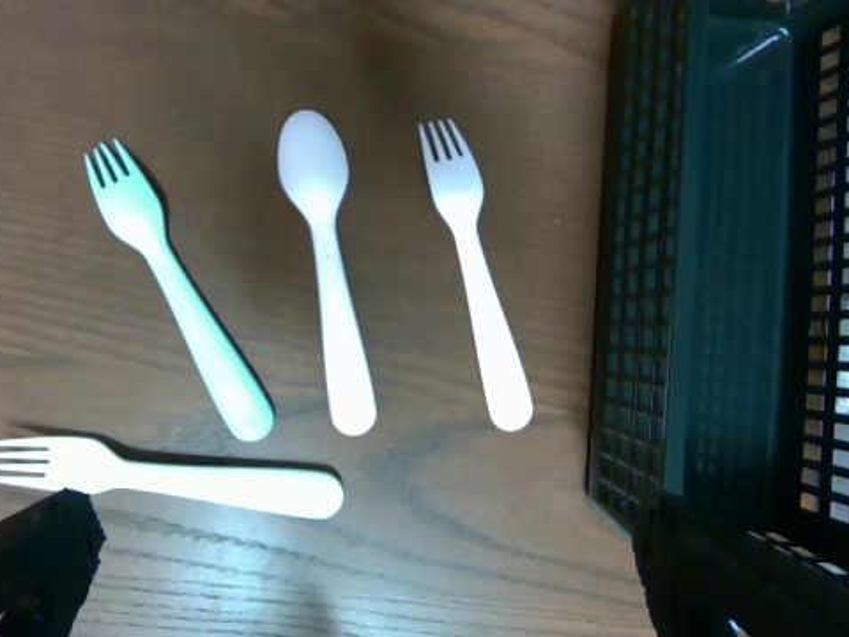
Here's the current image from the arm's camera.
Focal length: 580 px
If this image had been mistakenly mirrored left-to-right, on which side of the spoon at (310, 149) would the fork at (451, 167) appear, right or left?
left
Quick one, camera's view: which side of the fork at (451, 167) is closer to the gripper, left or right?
left
